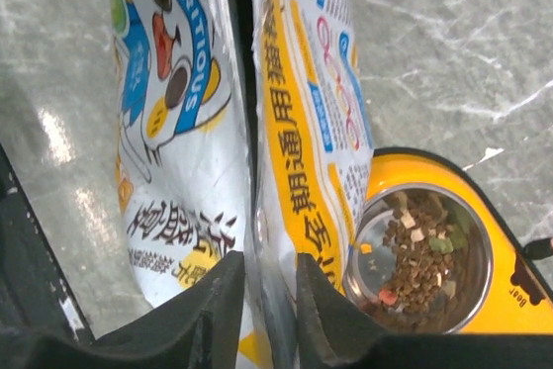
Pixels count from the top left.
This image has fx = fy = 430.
left/right distance from the fingertips to the yellow double-bowl feeder at column 515, row 303
Report lengths in mm.
Answer: right 212 mm
